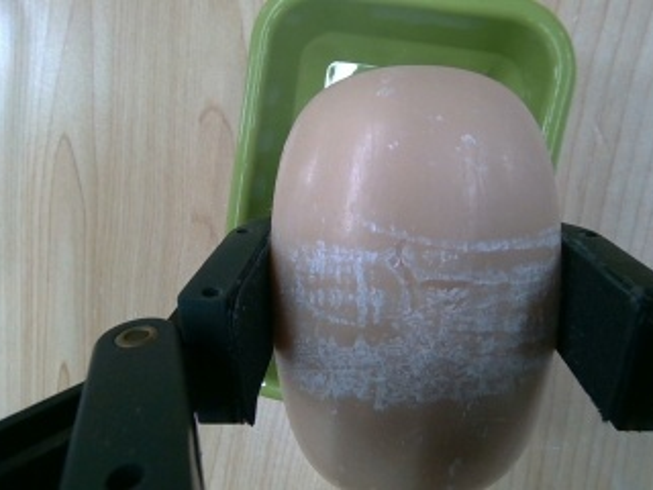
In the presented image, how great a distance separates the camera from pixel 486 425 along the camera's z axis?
0.071 metres

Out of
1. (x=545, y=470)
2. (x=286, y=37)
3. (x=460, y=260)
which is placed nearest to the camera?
(x=460, y=260)

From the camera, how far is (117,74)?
0.180 meters

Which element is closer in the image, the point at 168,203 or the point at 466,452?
the point at 466,452

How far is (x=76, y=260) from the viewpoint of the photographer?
0.194 meters

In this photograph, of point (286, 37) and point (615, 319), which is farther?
point (286, 37)

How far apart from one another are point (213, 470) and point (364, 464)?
0.458 ft

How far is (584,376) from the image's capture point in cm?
7.3

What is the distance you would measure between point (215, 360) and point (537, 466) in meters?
0.150

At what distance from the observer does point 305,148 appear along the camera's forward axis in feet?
0.237

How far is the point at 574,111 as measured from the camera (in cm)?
14.5

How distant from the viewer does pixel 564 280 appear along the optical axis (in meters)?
0.078

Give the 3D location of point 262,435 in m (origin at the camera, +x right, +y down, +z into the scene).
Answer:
(-0.026, 0.078, 0.183)

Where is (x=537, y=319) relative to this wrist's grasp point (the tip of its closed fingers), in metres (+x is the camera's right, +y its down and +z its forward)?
(0.015, 0.006, -0.040)

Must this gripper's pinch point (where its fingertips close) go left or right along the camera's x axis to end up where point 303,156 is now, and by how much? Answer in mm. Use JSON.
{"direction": "left", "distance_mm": 24}

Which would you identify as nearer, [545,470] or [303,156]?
[303,156]

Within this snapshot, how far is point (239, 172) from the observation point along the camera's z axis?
13.6 cm

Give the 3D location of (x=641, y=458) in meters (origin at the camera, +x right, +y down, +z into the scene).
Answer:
(0.116, 0.079, 0.152)

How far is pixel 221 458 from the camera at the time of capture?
18.8 centimetres

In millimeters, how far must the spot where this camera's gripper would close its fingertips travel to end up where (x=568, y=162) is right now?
82

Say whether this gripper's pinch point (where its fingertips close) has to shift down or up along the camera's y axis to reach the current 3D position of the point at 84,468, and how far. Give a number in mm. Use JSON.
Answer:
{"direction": "down", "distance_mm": 16}

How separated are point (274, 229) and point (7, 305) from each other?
7.20 inches

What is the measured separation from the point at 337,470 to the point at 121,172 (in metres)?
0.153

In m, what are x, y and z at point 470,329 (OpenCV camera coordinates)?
(0.022, 0.013, 0.066)

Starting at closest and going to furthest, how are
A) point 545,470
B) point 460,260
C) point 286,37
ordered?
point 460,260, point 286,37, point 545,470

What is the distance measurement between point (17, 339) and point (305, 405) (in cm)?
18.3
